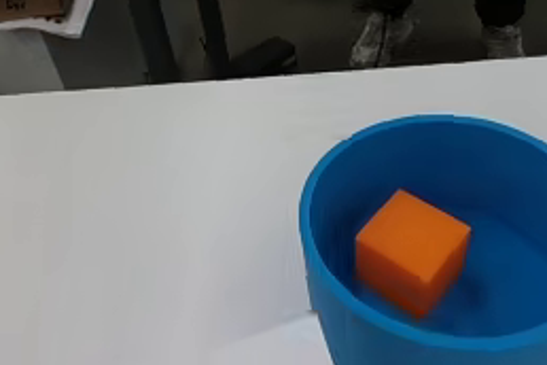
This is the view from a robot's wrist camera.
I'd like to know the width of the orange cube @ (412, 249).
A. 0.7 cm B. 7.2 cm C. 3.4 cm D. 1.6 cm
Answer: B.
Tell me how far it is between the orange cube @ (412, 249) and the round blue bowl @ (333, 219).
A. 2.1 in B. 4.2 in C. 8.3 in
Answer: A.
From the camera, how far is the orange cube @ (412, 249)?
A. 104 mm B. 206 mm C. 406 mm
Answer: C.
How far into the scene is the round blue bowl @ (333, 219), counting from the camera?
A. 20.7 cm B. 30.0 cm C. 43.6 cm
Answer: C.
